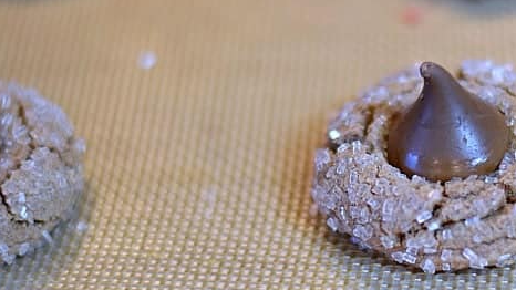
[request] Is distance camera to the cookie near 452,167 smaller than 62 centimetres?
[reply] yes
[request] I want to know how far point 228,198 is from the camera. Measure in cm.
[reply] ~29.5 centimetres
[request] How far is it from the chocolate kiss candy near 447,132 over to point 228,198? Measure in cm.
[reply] ~5.1 centimetres
